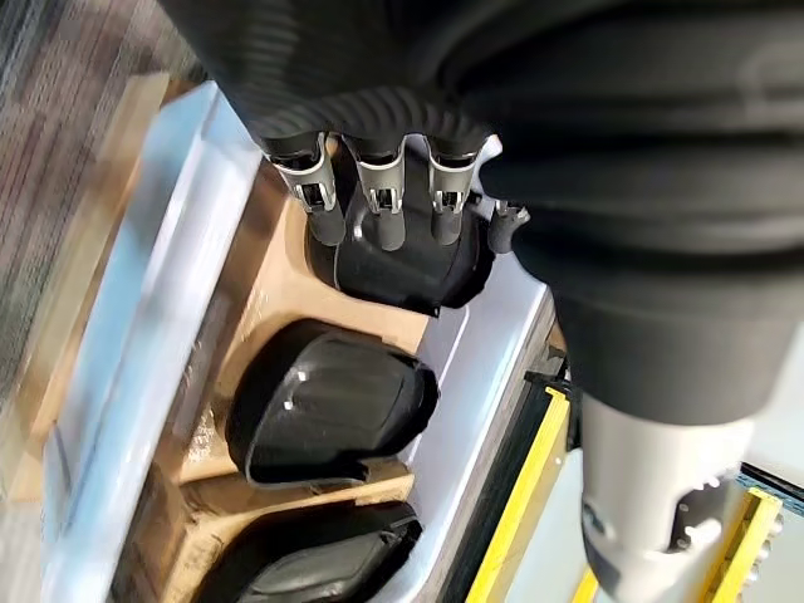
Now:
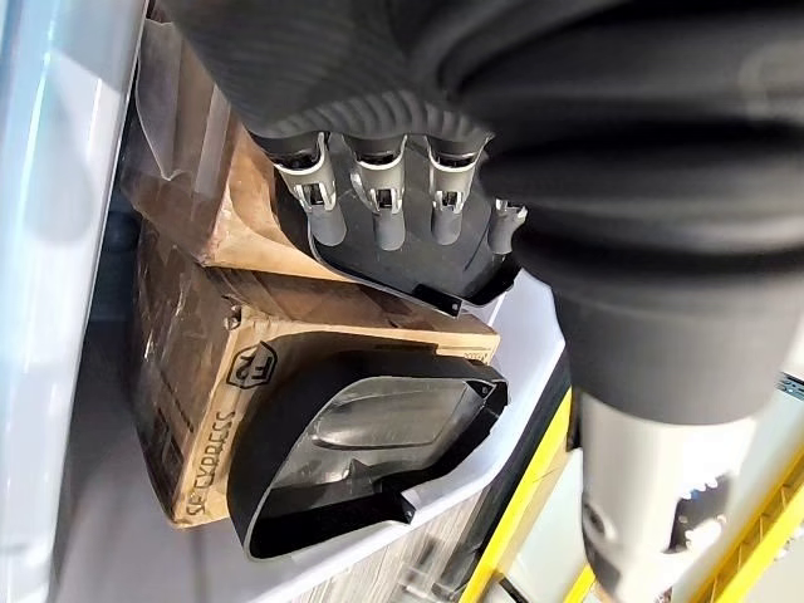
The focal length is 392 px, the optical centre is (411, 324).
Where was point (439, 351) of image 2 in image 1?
[356, 502]
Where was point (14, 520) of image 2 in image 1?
out of view
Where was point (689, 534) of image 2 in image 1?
on the gripper
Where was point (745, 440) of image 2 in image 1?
on the gripper
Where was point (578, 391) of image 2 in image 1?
on the gripper
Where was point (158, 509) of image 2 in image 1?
out of view
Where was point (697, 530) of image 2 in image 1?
on the gripper
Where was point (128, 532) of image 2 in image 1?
out of view
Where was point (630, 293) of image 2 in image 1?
on the gripper
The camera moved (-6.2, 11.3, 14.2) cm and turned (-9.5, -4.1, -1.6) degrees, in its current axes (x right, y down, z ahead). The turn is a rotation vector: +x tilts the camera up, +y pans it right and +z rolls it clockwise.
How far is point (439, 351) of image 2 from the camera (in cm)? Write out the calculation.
Same point in image 1: (356, 502)
Lens distortion: small
Without the rotation = (356, 502) rotated by (9.5, 4.1, 1.6) degrees = (383, 426)
Parallax in y = 426 - 351 = 75 px
Pixels from centre = 426 - 324 = 102 px
Depth = (focal length × move down - pixels from centre × move ahead) / parallax = (392 × 11.3 - 102 × 14.2) / 75 = (4429.6 - 1448.4) / 75 = 2981.2 / 75 = 39.7 cm
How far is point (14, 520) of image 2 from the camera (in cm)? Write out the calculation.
Same point in image 1: out of view, so can't triangulate
Depth by eye ≈ 16.0 cm
